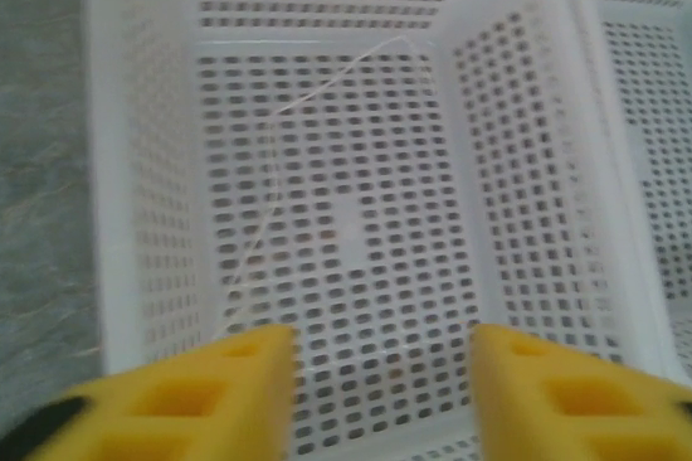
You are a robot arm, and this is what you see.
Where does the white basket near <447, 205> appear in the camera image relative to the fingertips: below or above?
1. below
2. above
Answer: 2
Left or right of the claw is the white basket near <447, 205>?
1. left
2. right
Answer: 2
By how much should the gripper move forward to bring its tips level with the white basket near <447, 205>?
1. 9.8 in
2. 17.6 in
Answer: 1
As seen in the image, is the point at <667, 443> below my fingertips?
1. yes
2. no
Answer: 1
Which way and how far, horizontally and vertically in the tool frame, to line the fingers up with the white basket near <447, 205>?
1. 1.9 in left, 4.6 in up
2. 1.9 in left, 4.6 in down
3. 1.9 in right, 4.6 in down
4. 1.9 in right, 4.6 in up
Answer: 3
